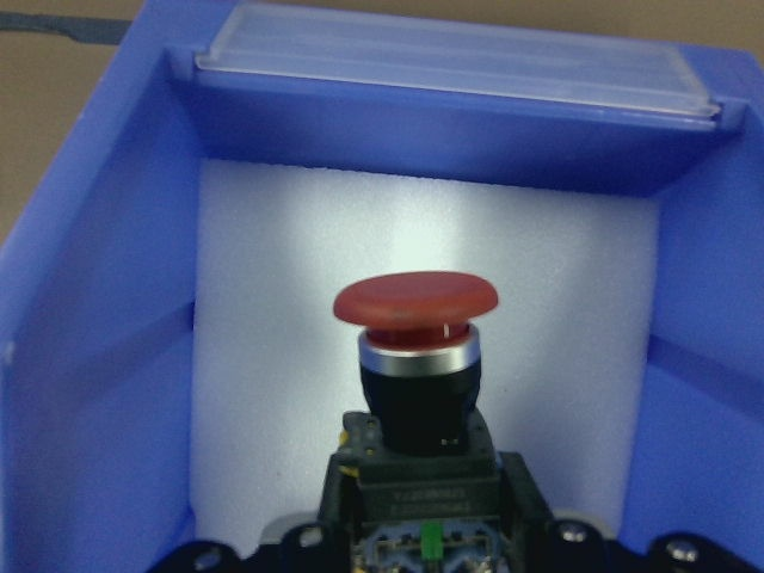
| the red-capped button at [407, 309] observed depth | 13 cm |
